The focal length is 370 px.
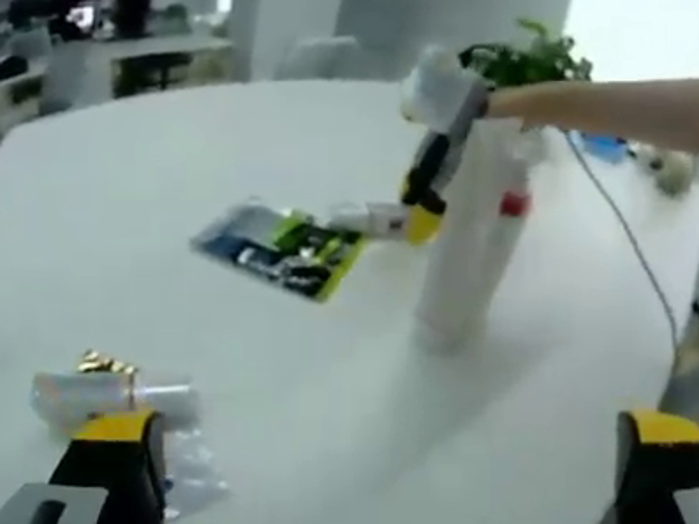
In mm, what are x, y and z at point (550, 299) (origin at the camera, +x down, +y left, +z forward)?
(43, -218, 366)

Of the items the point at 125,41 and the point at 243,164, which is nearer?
the point at 243,164

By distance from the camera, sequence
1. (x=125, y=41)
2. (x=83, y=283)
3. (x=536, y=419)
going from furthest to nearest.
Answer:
(x=125, y=41) → (x=83, y=283) → (x=536, y=419)

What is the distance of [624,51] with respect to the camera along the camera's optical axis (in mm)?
1554

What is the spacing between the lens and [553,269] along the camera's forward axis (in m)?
0.41

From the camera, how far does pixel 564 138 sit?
3.553 feet

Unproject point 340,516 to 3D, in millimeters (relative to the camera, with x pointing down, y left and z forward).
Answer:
(150, 10, 184)

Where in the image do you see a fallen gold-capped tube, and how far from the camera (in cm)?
[111,394], 19.2 cm

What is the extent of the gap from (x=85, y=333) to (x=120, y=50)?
8.332ft

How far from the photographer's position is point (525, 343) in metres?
0.31

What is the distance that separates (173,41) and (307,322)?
2.80m

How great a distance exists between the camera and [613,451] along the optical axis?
0.707 feet

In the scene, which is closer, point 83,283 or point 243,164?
point 83,283

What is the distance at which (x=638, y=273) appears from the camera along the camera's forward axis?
434 millimetres

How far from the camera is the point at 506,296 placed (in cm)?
36.5

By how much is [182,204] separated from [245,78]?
2.65 meters

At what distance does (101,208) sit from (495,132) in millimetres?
452

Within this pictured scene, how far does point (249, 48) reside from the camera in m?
2.45
